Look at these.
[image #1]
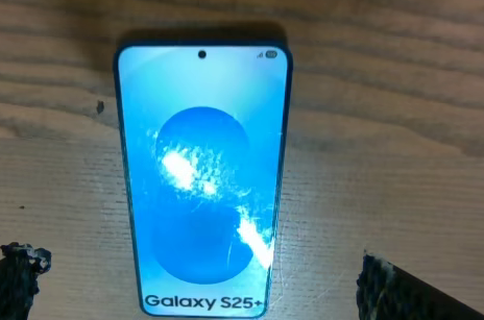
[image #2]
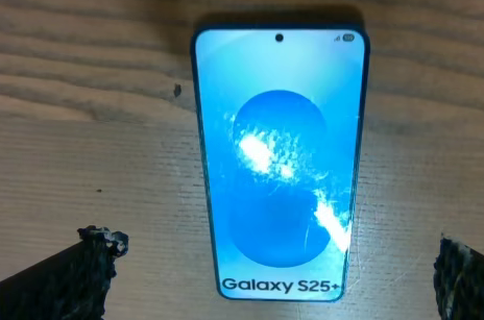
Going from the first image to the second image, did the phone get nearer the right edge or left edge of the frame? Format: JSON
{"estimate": "right edge"}
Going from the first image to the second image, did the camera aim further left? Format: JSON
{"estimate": "yes"}
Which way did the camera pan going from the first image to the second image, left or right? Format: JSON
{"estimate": "left"}
